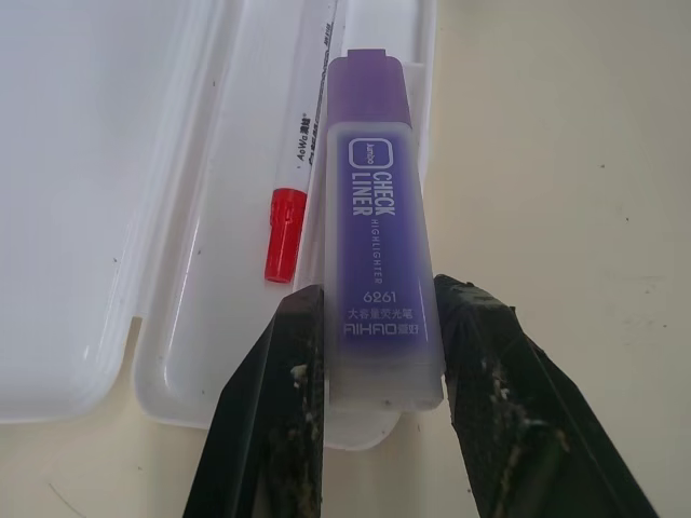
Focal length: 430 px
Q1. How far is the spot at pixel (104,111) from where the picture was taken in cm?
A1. 16.5 cm.

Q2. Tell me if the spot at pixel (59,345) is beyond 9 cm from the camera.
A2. Yes.

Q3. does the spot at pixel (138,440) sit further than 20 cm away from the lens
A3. No.

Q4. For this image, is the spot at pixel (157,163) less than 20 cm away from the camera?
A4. Yes.

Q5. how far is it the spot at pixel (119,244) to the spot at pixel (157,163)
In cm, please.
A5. 3.1 cm.

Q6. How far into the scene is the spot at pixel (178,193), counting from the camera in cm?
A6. 15.2 cm.

